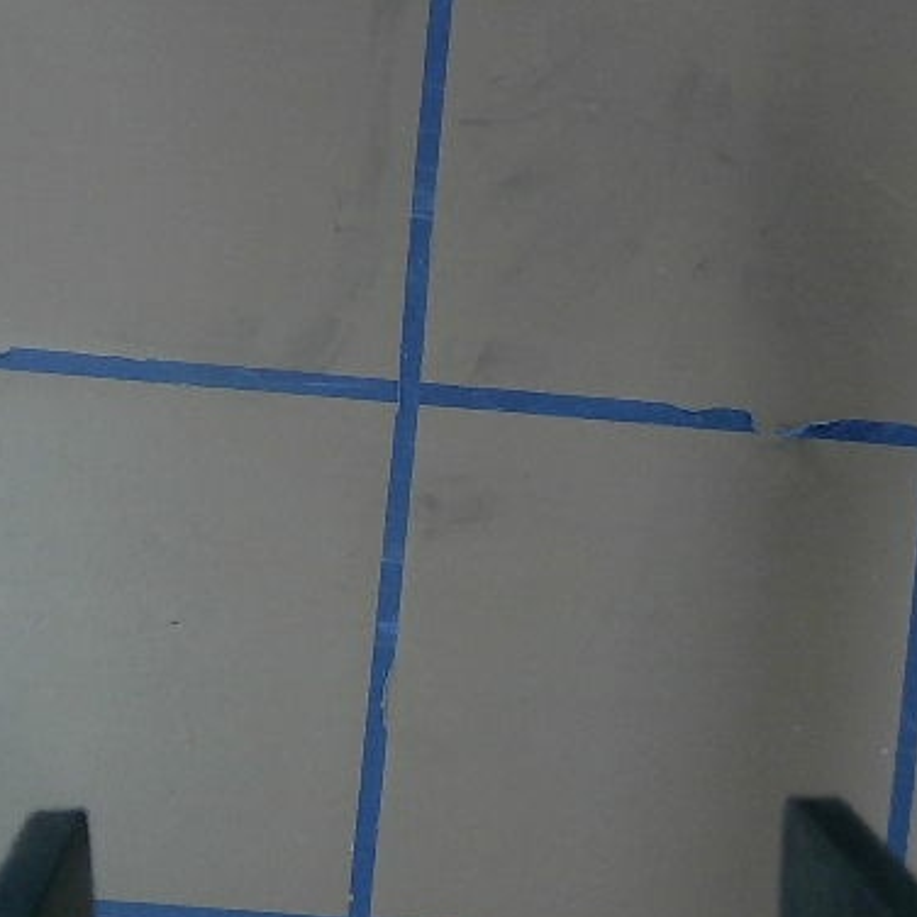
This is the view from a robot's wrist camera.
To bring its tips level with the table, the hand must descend 33.5 cm.
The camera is 49.3 cm above the table.
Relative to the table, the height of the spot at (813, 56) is 0.0 cm.
